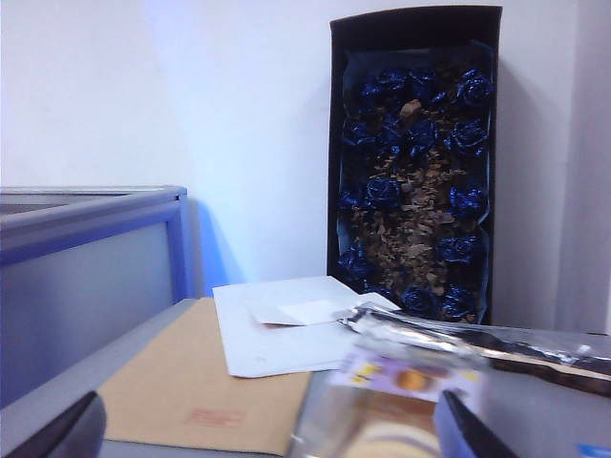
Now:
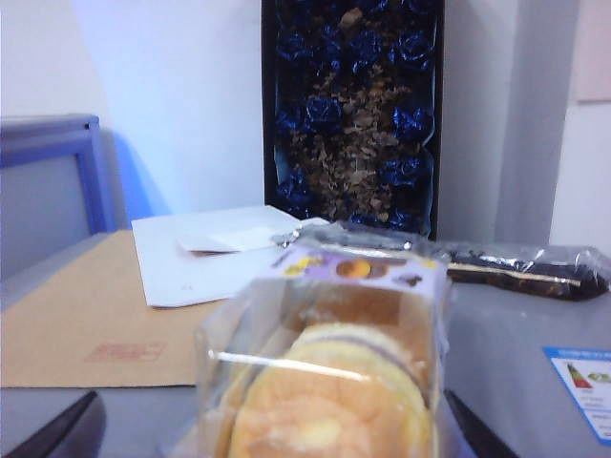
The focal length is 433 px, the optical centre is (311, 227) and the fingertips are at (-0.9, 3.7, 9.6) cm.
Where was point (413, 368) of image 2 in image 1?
out of view
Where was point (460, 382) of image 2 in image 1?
out of view
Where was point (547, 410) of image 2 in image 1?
out of view
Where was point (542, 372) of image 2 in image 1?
out of view
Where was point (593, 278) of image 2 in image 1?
out of view
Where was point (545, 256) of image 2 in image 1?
[589, 349]
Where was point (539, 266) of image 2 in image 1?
[582, 361]
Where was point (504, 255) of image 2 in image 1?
[549, 346]
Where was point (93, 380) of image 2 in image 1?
[190, 441]
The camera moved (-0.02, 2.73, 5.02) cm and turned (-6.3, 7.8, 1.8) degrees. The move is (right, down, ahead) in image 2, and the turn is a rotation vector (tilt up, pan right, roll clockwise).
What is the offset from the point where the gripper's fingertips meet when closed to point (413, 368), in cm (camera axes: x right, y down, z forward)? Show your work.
In image 1: out of view, so can't triangulate
Estimated depth ≈ 12.9 cm
Right of the camera = (x − centre x) × depth / focal length = (413 − 311) × 12.9 / 433 = 3.0 cm
Down from the camera = (y − centre y) × depth / focal length = (368 − 227) × 12.9 / 433 = 4.2 cm
From the fingertips = (right, down, depth) − fingertips = (3.0, 4.2, 12.9) − (-0.9, 3.7, 9.6) = (3.9, 0.5, 3.3) cm
Would closing now pinch that exact spot? no
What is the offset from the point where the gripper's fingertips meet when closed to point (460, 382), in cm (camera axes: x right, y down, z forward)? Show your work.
In image 1: out of view, so can't triangulate
Estimated depth ≈ 19.4 cm
Right of the camera = (x − centre x) × depth / focal length = (460 − 311) × 19.4 / 433 = 6.7 cm
Down from the camera = (y − centre y) × depth / focal length = (382 − 227) × 19.4 / 433 = 6.9 cm
From the fingertips = (right, down, depth) − fingertips = (6.7, 6.9, 19.4) − (-0.9, 3.7, 9.6) = (7.6, 3.2, 9.8) cm
Would closing now pinch that exact spot? no
